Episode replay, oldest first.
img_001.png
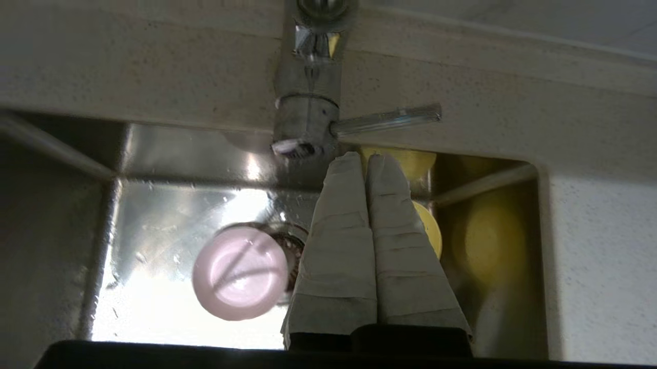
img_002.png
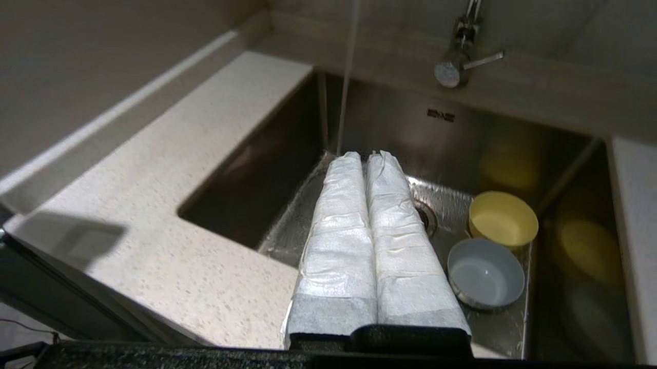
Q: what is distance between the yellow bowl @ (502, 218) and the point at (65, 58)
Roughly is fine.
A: Approx. 0.75m.
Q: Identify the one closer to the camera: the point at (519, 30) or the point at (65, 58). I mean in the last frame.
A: The point at (65, 58).
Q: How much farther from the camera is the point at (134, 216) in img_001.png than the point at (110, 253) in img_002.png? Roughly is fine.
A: 0.08m.
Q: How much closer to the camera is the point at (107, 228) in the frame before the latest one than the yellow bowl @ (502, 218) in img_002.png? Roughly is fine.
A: 0.20m.
